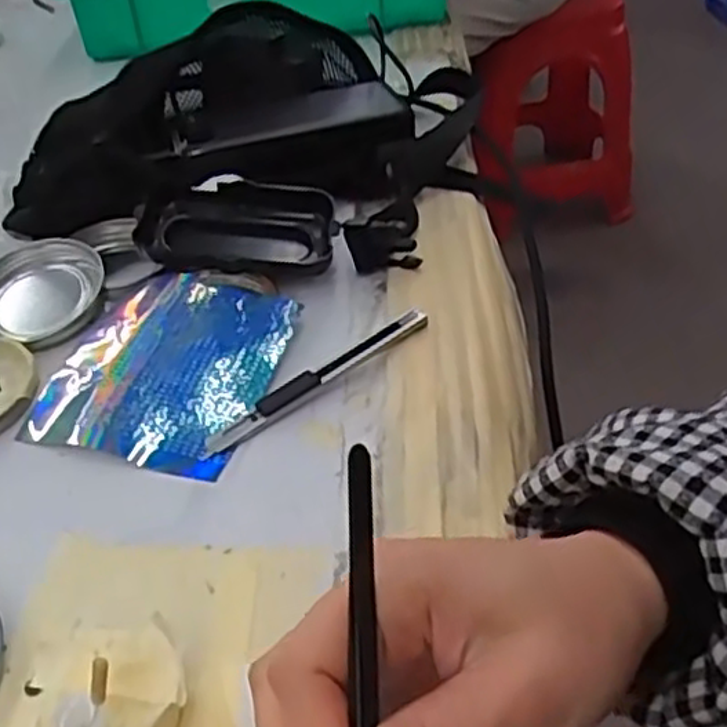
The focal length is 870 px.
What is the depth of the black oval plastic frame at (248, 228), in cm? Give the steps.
Edge pixels: (137, 224), (337, 230)
Physical span ~ 11.3 cm
Span in the image = sqrt((337 - 137)**2 + (230 - 224)**2) = 200 px
Depth = focal length * physical span / span in the image = 870 * 11.3 / 200 = 49.2 cm
